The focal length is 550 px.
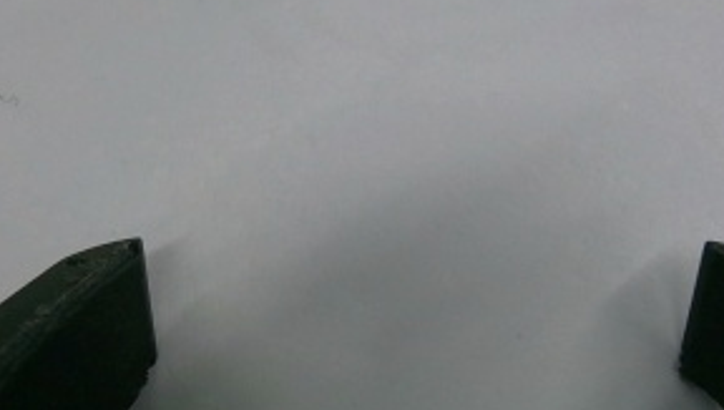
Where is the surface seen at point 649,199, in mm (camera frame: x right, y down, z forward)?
(61, -1, 115)

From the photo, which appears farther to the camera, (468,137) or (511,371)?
(468,137)

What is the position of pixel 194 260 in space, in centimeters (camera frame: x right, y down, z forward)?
(-3.4, 1.1, 11.2)

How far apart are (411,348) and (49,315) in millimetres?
62

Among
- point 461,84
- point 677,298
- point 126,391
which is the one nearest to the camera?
point 126,391

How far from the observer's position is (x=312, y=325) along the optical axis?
0.346ft

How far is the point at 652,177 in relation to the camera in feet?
0.384

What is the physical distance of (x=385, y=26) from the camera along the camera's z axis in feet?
0.456

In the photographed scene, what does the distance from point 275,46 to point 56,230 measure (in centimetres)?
6.6

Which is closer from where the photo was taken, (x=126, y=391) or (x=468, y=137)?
(x=126, y=391)

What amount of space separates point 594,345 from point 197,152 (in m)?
0.093

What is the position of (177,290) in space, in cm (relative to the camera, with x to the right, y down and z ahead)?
(-3.7, 1.7, 11.0)

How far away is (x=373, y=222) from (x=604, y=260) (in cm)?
4.8

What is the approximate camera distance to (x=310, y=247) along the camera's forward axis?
113 millimetres

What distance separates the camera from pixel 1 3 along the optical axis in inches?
5.81

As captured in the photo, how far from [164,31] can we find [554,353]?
0.391ft

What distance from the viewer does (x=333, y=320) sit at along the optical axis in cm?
10.6

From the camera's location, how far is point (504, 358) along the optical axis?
10.2cm

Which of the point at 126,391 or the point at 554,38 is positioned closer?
the point at 126,391

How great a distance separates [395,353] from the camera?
0.337 ft

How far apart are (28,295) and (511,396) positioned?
3.13 inches

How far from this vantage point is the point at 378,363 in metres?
0.102

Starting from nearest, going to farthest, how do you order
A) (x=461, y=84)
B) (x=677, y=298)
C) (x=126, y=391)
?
(x=126, y=391) < (x=677, y=298) < (x=461, y=84)
